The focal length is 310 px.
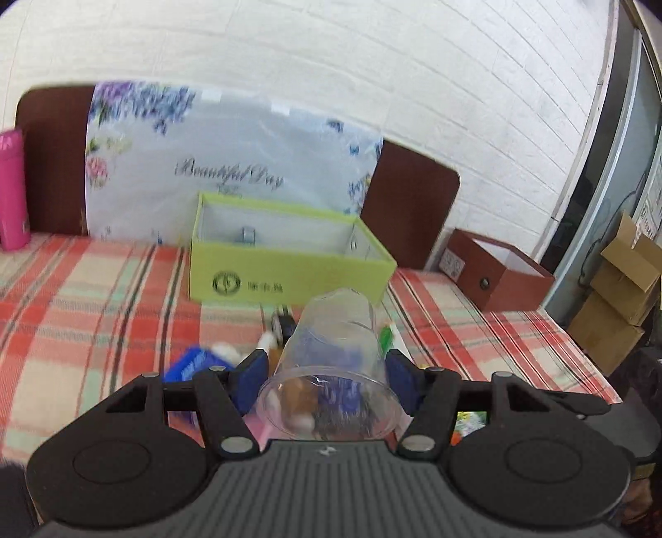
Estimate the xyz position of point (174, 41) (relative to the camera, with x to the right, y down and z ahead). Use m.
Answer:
(-0.226, -0.354, 0.311)

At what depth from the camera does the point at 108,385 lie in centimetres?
23.1

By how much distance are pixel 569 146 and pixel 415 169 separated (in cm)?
62.2

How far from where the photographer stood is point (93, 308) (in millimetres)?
294

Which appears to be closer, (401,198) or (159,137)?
(159,137)

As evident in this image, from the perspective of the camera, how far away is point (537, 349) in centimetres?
55.0

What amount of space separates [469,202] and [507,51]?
1.280 feet

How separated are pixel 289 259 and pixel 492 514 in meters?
0.353

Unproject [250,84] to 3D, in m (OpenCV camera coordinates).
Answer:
(-0.117, -0.299, 0.393)

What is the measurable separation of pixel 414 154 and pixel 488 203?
0.290 metres

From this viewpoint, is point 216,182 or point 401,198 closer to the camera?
point 216,182

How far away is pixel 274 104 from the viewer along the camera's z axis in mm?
408

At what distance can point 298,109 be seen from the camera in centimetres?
42.6

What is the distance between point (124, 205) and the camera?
0.406 meters

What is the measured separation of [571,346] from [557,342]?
0.069 m

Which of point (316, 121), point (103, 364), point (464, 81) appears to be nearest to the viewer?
point (103, 364)

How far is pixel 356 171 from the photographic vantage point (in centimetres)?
50.8

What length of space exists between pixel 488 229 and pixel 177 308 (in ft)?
2.440

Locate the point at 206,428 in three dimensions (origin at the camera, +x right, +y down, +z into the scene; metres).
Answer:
(-0.030, 0.037, 0.066)

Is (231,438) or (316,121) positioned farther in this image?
(316,121)

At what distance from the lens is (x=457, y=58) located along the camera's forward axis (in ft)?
1.463

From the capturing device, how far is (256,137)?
425mm

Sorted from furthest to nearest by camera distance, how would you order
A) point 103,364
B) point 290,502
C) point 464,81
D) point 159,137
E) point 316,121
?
point 464,81
point 316,121
point 159,137
point 103,364
point 290,502
